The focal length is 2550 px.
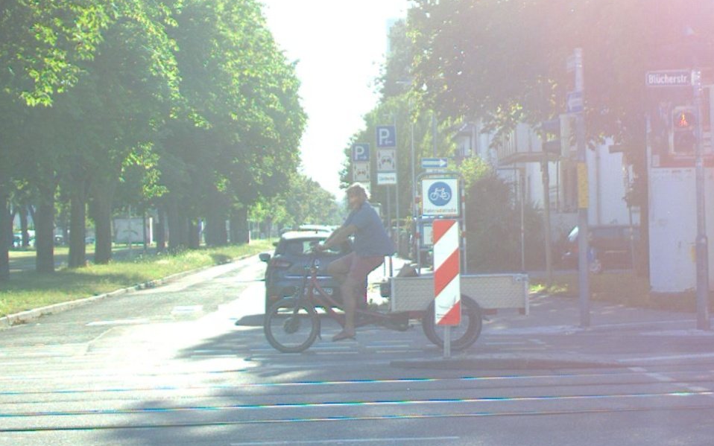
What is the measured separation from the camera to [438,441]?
53.7ft

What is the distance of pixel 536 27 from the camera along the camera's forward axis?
45.2 metres

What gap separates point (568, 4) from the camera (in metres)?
45.6

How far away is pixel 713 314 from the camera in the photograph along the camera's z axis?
3560 centimetres

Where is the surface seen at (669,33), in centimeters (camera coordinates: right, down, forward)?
(453, -274, 3695)

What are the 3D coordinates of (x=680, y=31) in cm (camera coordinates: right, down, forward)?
(466, -274, 3677)

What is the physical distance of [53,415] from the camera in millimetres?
19095

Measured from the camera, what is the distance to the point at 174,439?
1680 cm

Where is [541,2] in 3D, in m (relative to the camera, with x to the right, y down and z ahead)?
(3.28, -3.90, 45.46)

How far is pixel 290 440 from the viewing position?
16.7 meters

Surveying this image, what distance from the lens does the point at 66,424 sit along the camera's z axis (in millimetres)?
18233

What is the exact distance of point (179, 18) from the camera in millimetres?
77891
